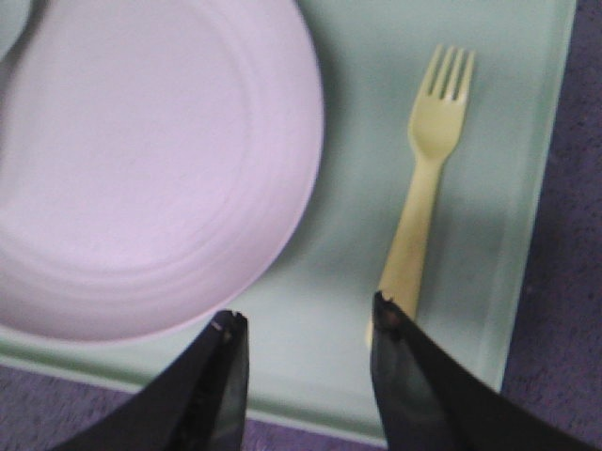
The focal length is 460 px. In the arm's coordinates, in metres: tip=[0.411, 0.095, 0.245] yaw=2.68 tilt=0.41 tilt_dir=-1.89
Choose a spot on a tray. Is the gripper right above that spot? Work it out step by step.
Tray: at (306, 309)
Going straight down, the gripper lands at: (322, 287)
Offset right in the image ≈ -0.010 m
Offset up in the image ≈ -0.012 m
Image right, in the arm's axes = (cos(yaw), sin(yaw)) = (cos(2.68), sin(2.68)) = (-0.895, 0.445)
Image up, in the arm's axes = (-sin(yaw), cos(yaw)) = (-0.445, -0.895)
Move = offset right * image right + offset up * image up = -0.010 * (-0.895, 0.445) + (-0.012) * (-0.445, -0.895) = (0.014, 0.006) m
New position = tip + move = (0.411, 0.095) + (0.014, 0.006) = (0.425, 0.101) m
Distance to move = sqrt(0.014^2 + 0.006^2) = 0.015 m
Lined up (within 0.02 m)? 0.015 < 0.02, so yes
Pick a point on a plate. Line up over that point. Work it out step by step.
Plate: at (162, 121)
Going straight down, the gripper lands at: (322, 287)
Offset right in the image ≈ -0.080 m
Offset up in the image ≈ 0.087 m
Image right, in the arm's axes = (cos(yaw), sin(yaw)) = (cos(2.68), sin(2.68)) = (-0.895, 0.445)
Image up, in the arm's axes = (-sin(yaw), cos(yaw)) = (-0.445, -0.895)
Move = offset right * image right + offset up * image up = -0.080 * (-0.895, 0.445) + 0.087 * (-0.445, -0.895) = (0.033, -0.113) m
New position = tip + move = (0.411, 0.095) + (0.033, -0.113) = (0.444, -0.018) m
Distance to move = sqrt(0.033^2 + (-0.113)^2) = 0.118 m
Lined up before the move (within 0.02 m)? 0.118 >= 0.02, so no
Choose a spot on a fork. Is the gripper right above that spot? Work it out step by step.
Fork: at (442, 99)
Going straight down, the gripper lands at: (322, 287)
Offset right in the image ≈ 0.063 m
Offset up in the image ≈ 0.094 m
Image right, in the arm's axes = (cos(yaw), sin(yaw)) = (cos(2.68), sin(2.68)) = (-0.895, 0.445)
Image up, in the arm's axes = (-sin(yaw), cos(yaw)) = (-0.445, -0.895)
Move = offset right * image right + offset up * image up = 0.063 * (-0.895, 0.445) + 0.094 * (-0.445, -0.895) = (-0.098, -0.056) m
New position = tip + move = (0.411, 0.095) + (-0.098, -0.056) = (0.313, 0.039) m
Distance to move = sqrt((-0.098)^2 + (-0.056)^2) = 0.113 m
Lined up (within 0.02 m)? 0.113 >= 0.02, so no
